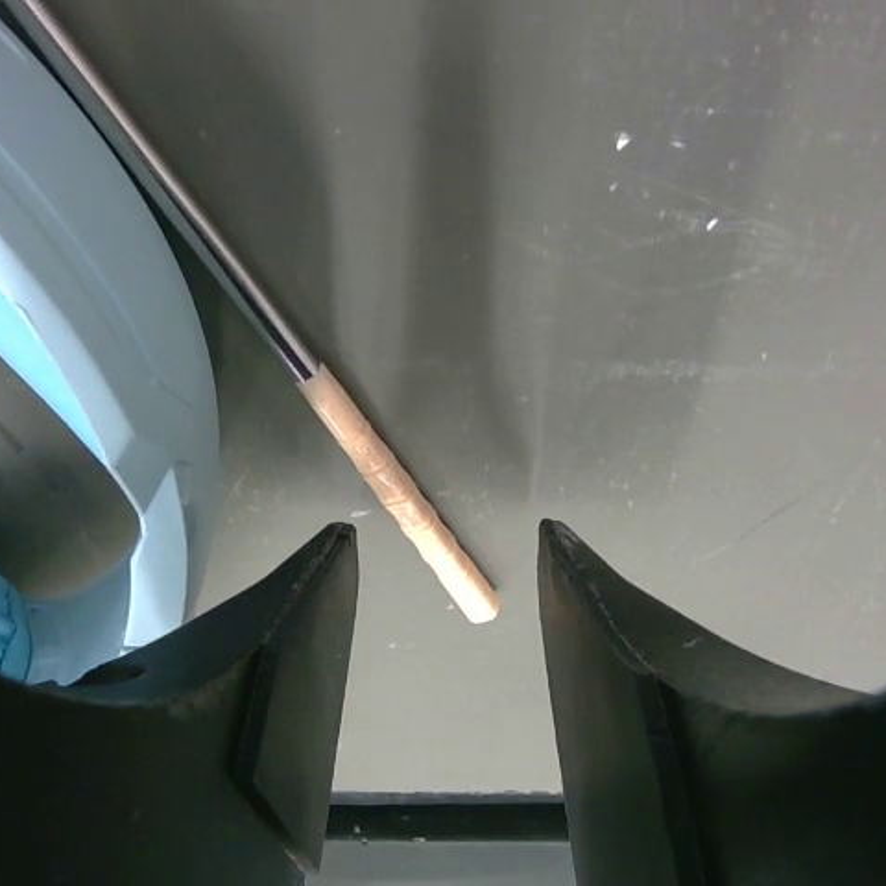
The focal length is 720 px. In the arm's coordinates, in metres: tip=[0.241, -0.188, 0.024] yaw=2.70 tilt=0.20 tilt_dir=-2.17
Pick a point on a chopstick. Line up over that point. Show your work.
Chopstick: pixel (395, 488)
Going straight down, the gripper lands at: (442, 498)
Error right in the image ≈ -0.010 m
Error up in the image ≈ 0.006 m
Image right, in the arm's axes = (cos(yaw), sin(yaw)) = (cos(2.70), sin(2.70)) = (-0.904, 0.427)
Image up, in the arm's axes = (-sin(yaw), cos(yaw)) = (-0.427, -0.904)
Move = error right · image right + error up · image up = -0.010 · (-0.904, 0.427) + 0.006 · (-0.427, -0.904) = (0.006, -0.010) m
Goal = tip + move = (0.241, -0.188) + (0.006, -0.010) = (0.247, -0.198) m
Length of the move = √(0.006² + (-0.010)²) = 0.012 m
Lined up already (within 0.02 m)? 0.012 < 0.02, so yes
